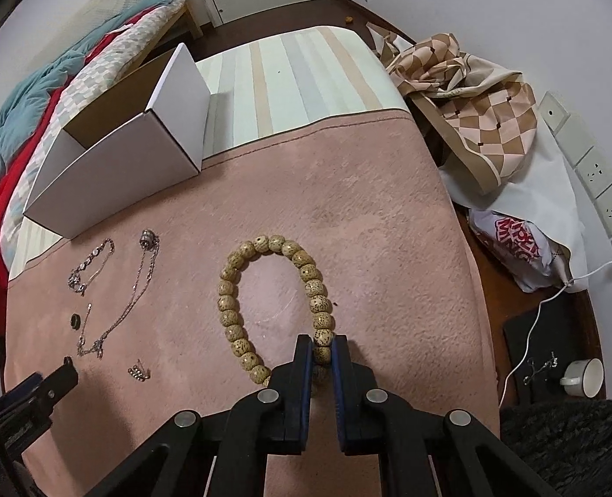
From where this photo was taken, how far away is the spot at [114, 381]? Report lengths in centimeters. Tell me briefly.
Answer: In this image, the depth of the spot at [114, 381] is roughly 13.7 centimeters.
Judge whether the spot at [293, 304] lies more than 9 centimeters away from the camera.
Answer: yes
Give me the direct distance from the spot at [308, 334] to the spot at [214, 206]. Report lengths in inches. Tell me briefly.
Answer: The spot at [308, 334] and the spot at [214, 206] sit about 4.1 inches from each other.
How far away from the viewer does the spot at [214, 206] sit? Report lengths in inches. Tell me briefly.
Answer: The distance between the lens and the spot at [214, 206] is 6.8 inches.
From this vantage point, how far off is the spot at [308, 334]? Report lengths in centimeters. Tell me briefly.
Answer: The distance from the camera to the spot at [308, 334] is 12.9 centimeters.
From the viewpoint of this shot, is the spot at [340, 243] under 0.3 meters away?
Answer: yes
